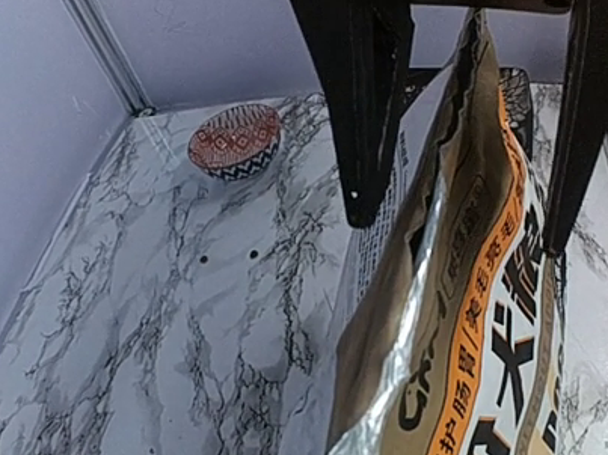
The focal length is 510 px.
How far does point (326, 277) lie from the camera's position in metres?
0.493

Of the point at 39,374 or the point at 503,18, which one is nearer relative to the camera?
the point at 39,374

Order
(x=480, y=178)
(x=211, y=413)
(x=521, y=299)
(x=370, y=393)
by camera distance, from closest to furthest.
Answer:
(x=370, y=393) → (x=480, y=178) → (x=521, y=299) → (x=211, y=413)

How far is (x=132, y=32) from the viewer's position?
2.528ft

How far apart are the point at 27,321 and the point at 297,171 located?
392mm

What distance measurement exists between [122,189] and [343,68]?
25.27 inches

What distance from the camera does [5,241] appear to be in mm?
618

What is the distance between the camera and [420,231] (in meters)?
0.107

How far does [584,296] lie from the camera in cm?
40.2

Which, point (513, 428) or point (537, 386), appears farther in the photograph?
point (537, 386)

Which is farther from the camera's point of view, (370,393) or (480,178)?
(480,178)

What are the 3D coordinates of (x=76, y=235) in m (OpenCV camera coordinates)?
(-0.315, 0.006, 0.658)

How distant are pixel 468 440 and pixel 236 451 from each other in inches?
12.02

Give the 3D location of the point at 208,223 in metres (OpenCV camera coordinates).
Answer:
(-0.112, -0.005, 0.594)

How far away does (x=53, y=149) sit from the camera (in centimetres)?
70.7

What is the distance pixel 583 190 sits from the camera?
10.2 centimetres

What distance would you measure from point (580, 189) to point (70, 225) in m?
0.701

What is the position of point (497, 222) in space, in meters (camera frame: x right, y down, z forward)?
(0.067, -0.003, 0.169)

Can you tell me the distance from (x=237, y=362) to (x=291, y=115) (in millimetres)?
368

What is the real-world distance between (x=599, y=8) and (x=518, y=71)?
58.2 cm

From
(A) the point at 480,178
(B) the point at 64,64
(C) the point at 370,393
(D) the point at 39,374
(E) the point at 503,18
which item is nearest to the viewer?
(C) the point at 370,393

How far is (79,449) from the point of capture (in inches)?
17.17

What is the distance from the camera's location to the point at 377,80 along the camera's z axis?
0.133 metres
